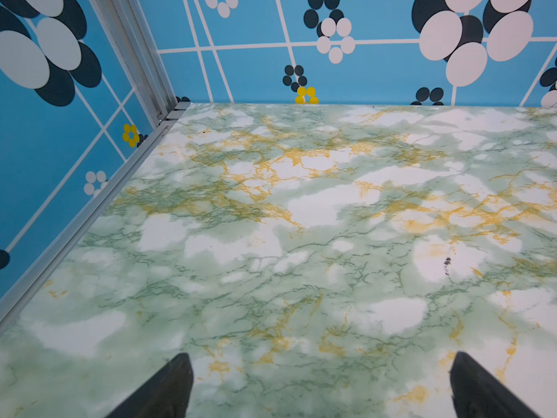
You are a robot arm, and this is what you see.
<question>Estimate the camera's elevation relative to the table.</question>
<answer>It's 18.5 centimetres up.</answer>
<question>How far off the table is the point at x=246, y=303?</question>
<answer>Its height is 0.0 centimetres.</answer>
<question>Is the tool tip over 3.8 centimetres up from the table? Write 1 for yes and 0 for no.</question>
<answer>1</answer>
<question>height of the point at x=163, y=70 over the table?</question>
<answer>It's 2.9 centimetres up.</answer>
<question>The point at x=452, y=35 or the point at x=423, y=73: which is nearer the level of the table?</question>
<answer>The point at x=423, y=73 is lower.</answer>
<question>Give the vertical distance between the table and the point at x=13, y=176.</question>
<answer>Its height is 2.6 centimetres.</answer>
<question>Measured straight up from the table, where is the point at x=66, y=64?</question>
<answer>It's 7.8 centimetres up.</answer>
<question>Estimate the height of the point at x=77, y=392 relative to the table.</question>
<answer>Its height is 0.0 centimetres.</answer>
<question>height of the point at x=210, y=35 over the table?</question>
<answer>It's 7.2 centimetres up.</answer>
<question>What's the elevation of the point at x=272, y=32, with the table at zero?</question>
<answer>It's 7.5 centimetres up.</answer>
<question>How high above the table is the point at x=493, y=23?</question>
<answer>It's 8.3 centimetres up.</answer>
